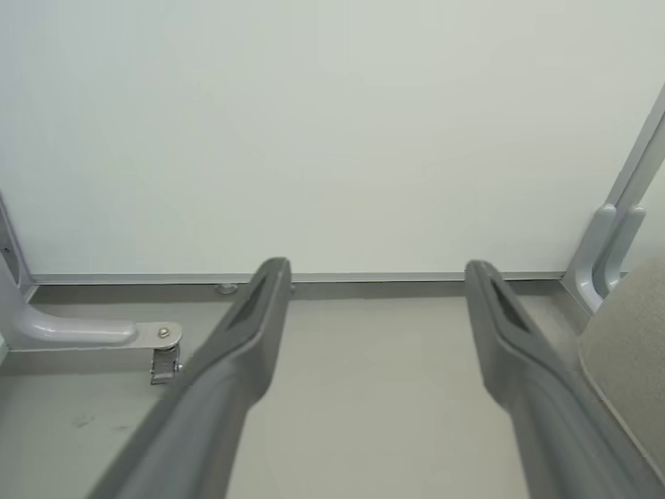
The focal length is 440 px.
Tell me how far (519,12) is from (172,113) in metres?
0.46

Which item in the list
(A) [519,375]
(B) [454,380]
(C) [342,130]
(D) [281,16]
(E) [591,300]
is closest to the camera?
(A) [519,375]

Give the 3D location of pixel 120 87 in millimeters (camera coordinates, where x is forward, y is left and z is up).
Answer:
(533, 252, 195)

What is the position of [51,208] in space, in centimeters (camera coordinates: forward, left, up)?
(61.0, 38.2, 5.6)

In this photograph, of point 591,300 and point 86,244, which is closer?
point 86,244

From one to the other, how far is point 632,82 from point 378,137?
398 millimetres

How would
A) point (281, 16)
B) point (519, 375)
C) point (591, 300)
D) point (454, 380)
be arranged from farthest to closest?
point (591, 300) → point (454, 380) → point (281, 16) → point (519, 375)

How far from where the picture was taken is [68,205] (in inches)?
24.10

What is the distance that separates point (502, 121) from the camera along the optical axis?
626mm

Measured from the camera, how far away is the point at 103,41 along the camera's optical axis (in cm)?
50.1

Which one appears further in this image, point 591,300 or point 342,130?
point 591,300

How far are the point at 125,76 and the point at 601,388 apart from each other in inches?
28.22

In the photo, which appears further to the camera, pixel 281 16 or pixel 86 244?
pixel 86 244

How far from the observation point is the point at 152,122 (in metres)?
0.56

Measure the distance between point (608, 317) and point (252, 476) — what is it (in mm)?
505

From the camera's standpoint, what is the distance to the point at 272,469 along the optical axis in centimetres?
55.1

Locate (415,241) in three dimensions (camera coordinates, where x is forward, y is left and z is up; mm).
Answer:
(734, -144, 14)

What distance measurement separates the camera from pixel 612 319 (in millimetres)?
537

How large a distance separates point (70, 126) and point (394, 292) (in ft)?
1.93

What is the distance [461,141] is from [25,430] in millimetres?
707

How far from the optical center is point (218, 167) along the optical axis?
0.61m

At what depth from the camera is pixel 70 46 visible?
1.638ft

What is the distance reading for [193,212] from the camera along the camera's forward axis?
25.39 inches
